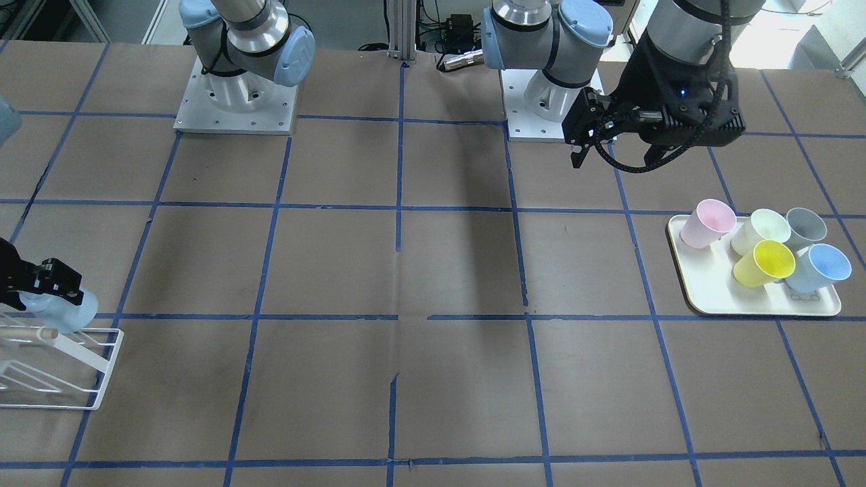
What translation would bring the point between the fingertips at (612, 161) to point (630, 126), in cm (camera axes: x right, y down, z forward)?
-1.0, -2.3, -7.8
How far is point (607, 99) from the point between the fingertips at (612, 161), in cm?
11.0
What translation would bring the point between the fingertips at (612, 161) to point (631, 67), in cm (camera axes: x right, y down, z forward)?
-2.8, -6.8, -12.1
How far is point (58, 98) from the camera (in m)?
1.09
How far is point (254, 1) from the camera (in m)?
0.77
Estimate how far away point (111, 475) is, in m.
0.71
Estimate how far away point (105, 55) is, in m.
1.15
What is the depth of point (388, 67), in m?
1.16
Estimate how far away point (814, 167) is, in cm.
108.6
